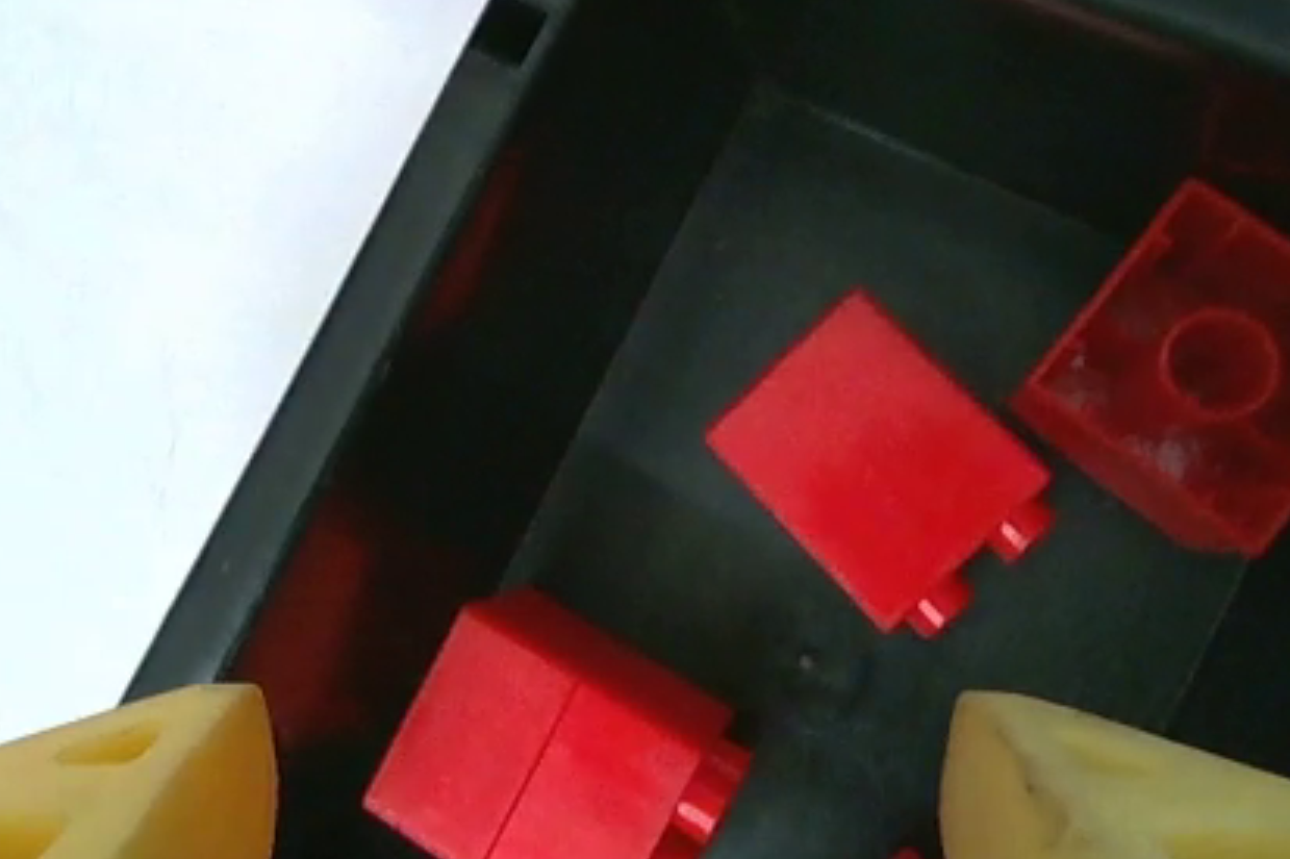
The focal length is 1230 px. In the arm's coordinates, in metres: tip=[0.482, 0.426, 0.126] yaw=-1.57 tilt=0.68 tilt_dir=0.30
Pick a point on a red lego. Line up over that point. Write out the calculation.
Red lego: pixel (854, 441)
Going straight down, the gripper lands at: (760, 641)
Gap right in the picture ≈ 0.016 m
Gap up in the picture ≈ 0.029 m
Picture right, in the arm's axes = (cos(yaw), sin(yaw)) = (cos(-1.57), sin(-1.57)) = (0.001, -1.000)
Picture up, in the arm's axes = (-sin(yaw), cos(yaw)) = (1.000, 0.001)
Move = gap right · picture right + gap up · picture up = 0.016 · (0.001, -1.000) + 0.029 · (1.000, 0.001) = (0.029, -0.016) m
Target = tip + move = (0.482, 0.426) + (0.029, -0.016) = (0.511, 0.410) m
Distance to move = √(0.029² + (-0.016)²) = 0.033 m
Already lined up (within 0.02 m)? 0.033 ≥ 0.02, so no
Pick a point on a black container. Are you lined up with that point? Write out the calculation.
Black container: pixel (791, 60)
Going straight down, the gripper lands at: (760, 641)
Gap right in the picture ≈ 0.008 m
Gap up in the picture ≈ 0.085 m
Picture right, in the arm's axes = (cos(yaw), sin(yaw)) = (cos(-1.57), sin(-1.57)) = (0.001, -1.000)
Picture up, in the arm's axes = (-sin(yaw), cos(yaw)) = (1.000, 0.001)
Move = gap right · picture right + gap up · picture up = 0.008 · (0.001, -1.000) + 0.085 · (1.000, 0.001) = (0.085, -0.008) m
Target = tip + move = (0.482, 0.426) + (0.085, -0.008) = (0.567, 0.418) m
Distance to move = √(0.085² + (-0.008)²) = 0.085 m
Lined up (within 0.02 m)? 0.085 ≥ 0.02, so no
